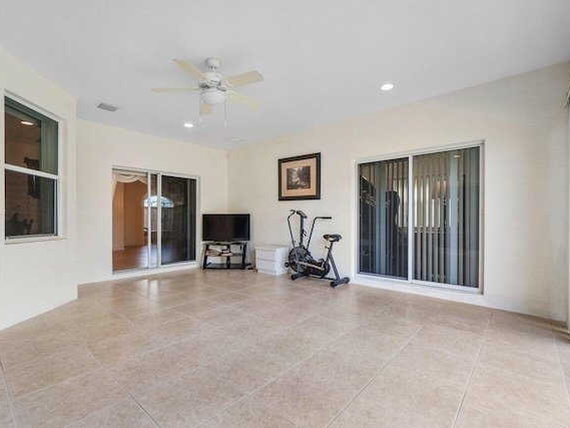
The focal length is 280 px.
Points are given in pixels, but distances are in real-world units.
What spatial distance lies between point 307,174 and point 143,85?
3.28m

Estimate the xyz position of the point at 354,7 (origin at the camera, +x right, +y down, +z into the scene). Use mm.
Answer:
(587, -1760, 2363)

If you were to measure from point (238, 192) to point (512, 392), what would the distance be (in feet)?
20.2

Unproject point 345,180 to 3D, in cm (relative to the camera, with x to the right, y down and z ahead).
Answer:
(112, -62, 520)

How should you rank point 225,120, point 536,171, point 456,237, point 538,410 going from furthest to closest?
1. point 225,120
2. point 456,237
3. point 536,171
4. point 538,410

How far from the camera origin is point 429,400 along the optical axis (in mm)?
1868

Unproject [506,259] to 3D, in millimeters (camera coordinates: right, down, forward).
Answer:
(2851, 582, 3614)

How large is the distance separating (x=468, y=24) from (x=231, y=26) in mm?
2201

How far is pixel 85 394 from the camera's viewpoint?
1879 mm

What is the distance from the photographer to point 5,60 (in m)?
2.96

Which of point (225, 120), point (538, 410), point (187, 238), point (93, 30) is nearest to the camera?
point (538, 410)

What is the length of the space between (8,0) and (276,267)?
5092 millimetres

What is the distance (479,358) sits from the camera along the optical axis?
2.43m

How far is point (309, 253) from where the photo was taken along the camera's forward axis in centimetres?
564

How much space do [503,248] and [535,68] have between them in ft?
7.29

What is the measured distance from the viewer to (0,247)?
294cm

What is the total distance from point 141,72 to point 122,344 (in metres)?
3.09

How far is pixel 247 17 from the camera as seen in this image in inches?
97.0

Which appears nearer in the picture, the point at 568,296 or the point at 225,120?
the point at 568,296

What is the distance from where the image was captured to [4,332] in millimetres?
2882

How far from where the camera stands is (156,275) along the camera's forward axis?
19.2 feet

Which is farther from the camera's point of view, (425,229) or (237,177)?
(237,177)
